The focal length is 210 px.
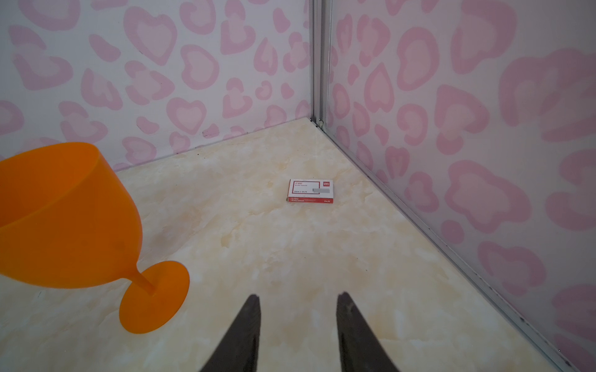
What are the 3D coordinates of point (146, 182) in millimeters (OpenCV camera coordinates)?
(-273, -8, 380)

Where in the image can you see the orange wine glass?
[64, 219]

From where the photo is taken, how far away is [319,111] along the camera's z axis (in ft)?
1.722

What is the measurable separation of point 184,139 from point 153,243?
245 mm

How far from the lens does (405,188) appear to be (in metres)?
0.363

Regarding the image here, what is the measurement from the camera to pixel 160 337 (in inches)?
8.37

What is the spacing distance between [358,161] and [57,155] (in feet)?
1.451

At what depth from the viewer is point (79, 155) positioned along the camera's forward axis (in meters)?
0.160

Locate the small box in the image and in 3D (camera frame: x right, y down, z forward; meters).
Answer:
(311, 191), at (0.023, 0.006, 0.322)

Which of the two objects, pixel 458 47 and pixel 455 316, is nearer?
pixel 455 316

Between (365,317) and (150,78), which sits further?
(150,78)

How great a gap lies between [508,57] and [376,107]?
0.187 m

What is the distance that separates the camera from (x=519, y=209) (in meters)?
0.223

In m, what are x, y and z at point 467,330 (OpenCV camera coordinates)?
(0.166, 0.130, 0.200)

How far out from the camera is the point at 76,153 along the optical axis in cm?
15.9

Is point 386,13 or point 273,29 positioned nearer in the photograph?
point 386,13

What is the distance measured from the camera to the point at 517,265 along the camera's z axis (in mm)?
239

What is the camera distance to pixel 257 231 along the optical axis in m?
0.293
